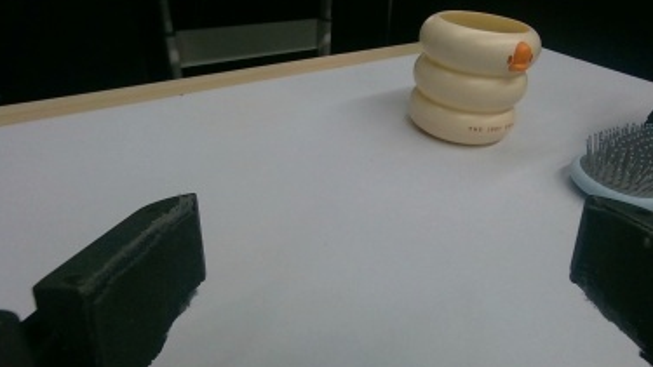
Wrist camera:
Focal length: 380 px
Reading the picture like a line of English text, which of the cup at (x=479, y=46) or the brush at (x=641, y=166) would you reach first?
The cup.

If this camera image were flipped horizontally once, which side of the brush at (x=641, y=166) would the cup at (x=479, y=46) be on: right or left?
Right.

